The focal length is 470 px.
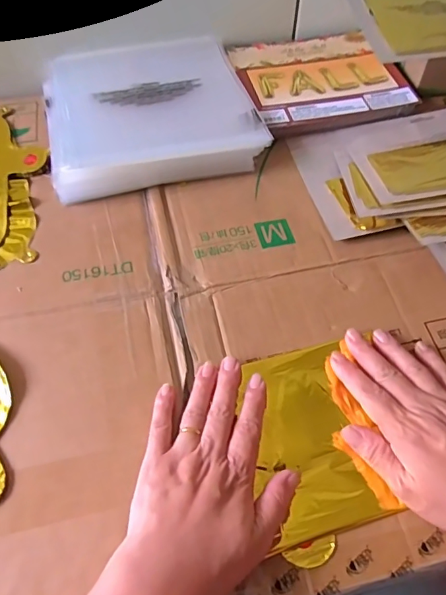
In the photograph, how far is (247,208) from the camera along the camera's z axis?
48.3cm

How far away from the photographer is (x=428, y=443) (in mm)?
317

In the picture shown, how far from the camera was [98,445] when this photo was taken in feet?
1.16

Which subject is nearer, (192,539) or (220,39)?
(192,539)

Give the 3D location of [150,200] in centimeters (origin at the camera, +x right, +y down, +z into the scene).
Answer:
(-7.5, -10.0, 49.0)

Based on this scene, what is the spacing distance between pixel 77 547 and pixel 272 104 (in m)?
0.48

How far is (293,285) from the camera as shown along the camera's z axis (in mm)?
431

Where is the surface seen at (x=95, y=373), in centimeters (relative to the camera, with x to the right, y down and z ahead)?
(-10.2, 6.1, 38.0)

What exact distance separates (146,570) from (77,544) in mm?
81

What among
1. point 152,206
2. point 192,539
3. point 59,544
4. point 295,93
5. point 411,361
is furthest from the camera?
point 295,93

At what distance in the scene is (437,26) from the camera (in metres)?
0.53

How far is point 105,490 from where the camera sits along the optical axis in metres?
0.34

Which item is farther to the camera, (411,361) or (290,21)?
(290,21)

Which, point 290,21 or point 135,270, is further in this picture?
point 290,21

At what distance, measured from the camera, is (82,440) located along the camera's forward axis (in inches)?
13.90

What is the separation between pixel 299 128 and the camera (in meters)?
0.54

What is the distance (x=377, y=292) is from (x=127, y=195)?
10.60 inches

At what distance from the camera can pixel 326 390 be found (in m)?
0.38

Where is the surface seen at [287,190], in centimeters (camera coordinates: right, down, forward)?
(6.8, -11.2, 49.5)

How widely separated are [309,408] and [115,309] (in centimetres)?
18.5

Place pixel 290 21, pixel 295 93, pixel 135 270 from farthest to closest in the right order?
1. pixel 290 21
2. pixel 295 93
3. pixel 135 270

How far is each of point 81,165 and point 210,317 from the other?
204 millimetres

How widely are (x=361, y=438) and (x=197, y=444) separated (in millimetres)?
119
